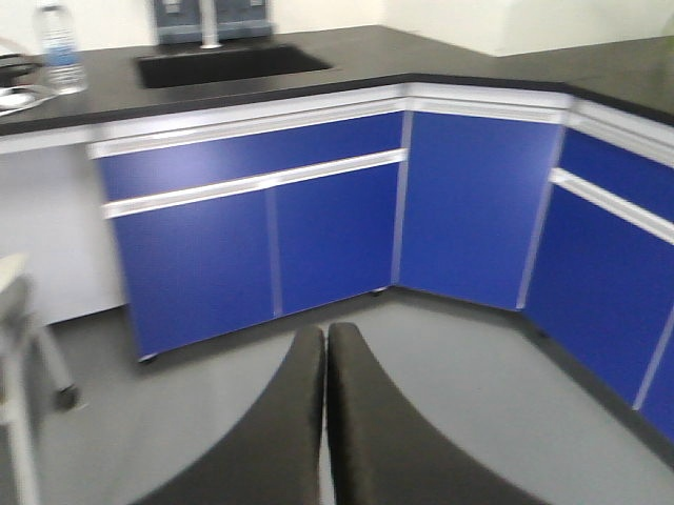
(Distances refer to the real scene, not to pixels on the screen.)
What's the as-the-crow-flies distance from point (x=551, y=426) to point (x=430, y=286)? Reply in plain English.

My estimate is 0.53 m.

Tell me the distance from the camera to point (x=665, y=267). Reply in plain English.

It's 1.09 m away.

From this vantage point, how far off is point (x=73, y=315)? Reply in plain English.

I'd say 1.68 m.

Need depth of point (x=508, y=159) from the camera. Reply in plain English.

Its depth is about 1.35 m.

